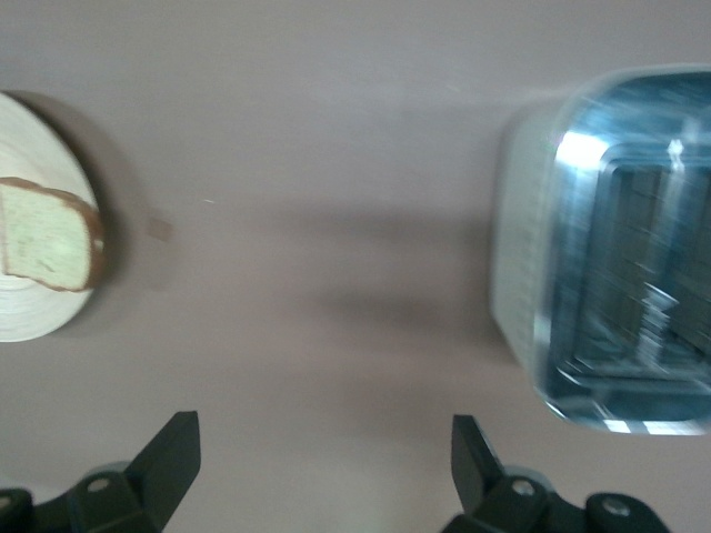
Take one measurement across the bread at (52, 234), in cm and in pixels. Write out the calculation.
Real size ≈ 11.2 cm
Edge pixels: (52, 189), (52, 288)
Size in pixels = 288 - 189 = 99 px
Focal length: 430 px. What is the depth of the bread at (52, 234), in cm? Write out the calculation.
Depth = focal length · real size / size in pixels = 430 · 11.2 / 99 = 48.6 cm
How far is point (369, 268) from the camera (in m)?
0.50
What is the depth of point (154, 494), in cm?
11.7
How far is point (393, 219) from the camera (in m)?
0.48
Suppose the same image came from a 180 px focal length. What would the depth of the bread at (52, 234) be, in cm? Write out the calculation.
Depth = focal length · real size / size in pixels = 180 · 11.2 / 99 = 20.4 cm
